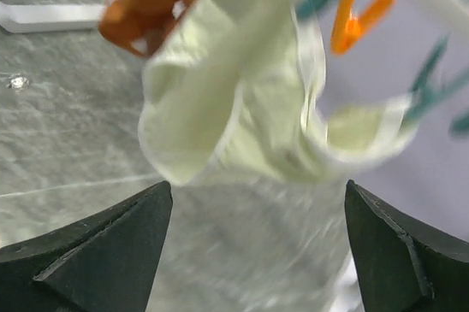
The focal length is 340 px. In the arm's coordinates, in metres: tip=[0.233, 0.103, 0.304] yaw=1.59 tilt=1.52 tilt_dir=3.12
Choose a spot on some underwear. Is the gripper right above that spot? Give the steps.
Underwear: pixel (237, 108)
Spot straight below the gripper: (90, 303)
Error right in the picture ≈ 0.032 m
Error up in the picture ≈ 0.127 m
Picture right, in the arm's axes = (cos(yaw), sin(yaw)) = (cos(1.59), sin(1.59)) = (-0.019, 1.000)
Picture up, in the arm's axes = (-sin(yaw), cos(yaw)) = (-1.000, -0.019)
Move = error right · picture right + error up · picture up = 0.032 · (-0.019, 1.000) + 0.127 · (-1.000, -0.019) = (-0.128, 0.030) m
Goal = tip + move = (0.233, 0.103) + (-0.128, 0.030) = (0.105, 0.133) m
Length of the move = √((-0.128)² + 0.030²) = 0.131 m
Lined up (within 0.02 m)? 0.131 ≥ 0.02, so no
